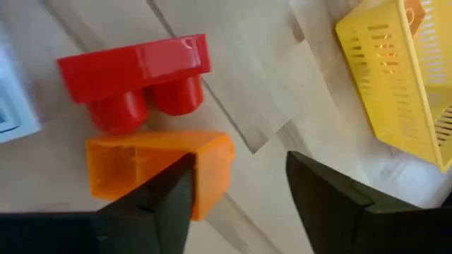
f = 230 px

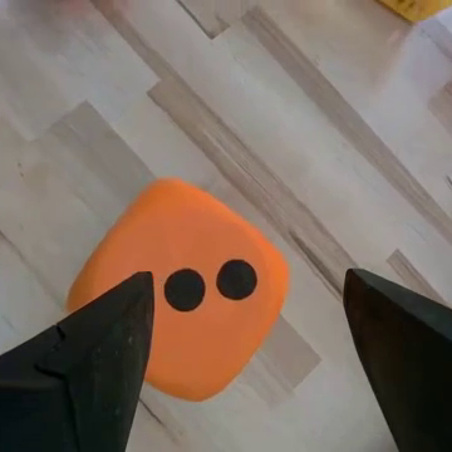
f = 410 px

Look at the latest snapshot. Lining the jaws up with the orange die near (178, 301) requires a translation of 0.03 m left and 0.03 m down.
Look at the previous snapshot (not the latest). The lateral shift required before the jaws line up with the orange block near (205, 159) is 0.02 m left.
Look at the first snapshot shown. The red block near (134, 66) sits 0.07 m from the gripper's fingertips.
